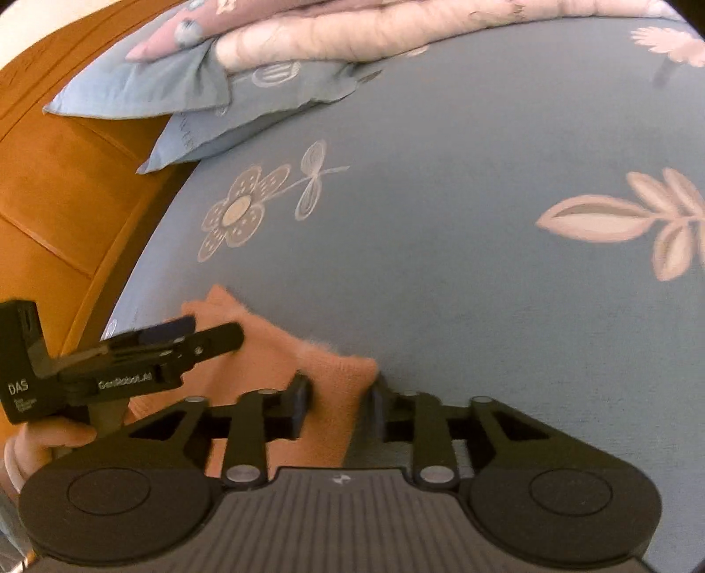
Which of point (91,197) and point (488,224) is at the front, depth-wise?

Point (488,224)

Need to know the nearer one: point (533,320) or point (540,195).

Point (533,320)

How much distance separates the camera from point (522,293)? Report lengths in millimetres. Roughly is fine.

142 millimetres

Estimate the camera's range to point (372,318). Report lengths in millimetres. Roughly is fine.

186 millimetres

How far off is point (312,164) from whoever took this picture? Report lengths in millimetres. Roughly is fine.

319 millimetres

